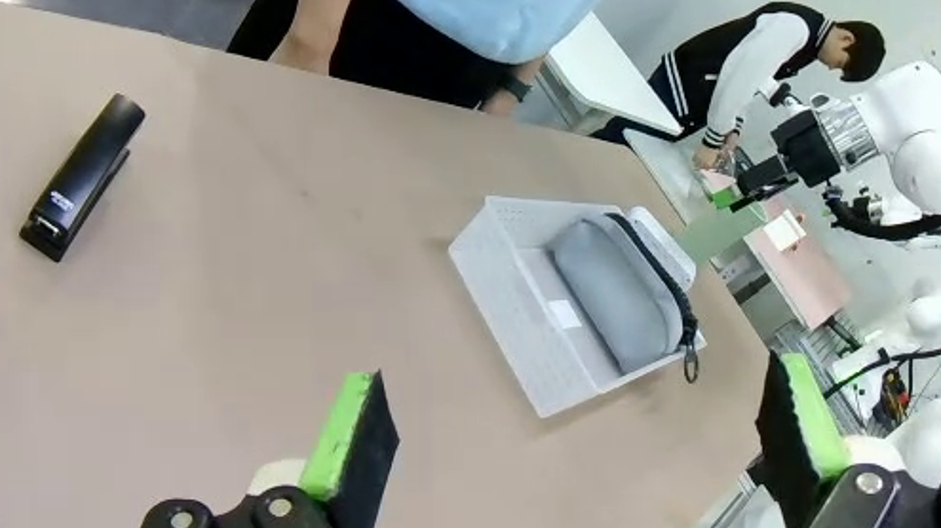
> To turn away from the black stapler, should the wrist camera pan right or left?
Right.
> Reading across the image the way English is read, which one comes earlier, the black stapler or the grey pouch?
The black stapler.
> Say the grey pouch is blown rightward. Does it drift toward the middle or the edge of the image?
The edge.
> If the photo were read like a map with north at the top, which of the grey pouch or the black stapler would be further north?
The black stapler.
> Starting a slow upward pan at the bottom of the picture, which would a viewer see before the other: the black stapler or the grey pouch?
The grey pouch.
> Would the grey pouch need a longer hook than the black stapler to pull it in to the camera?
Yes.
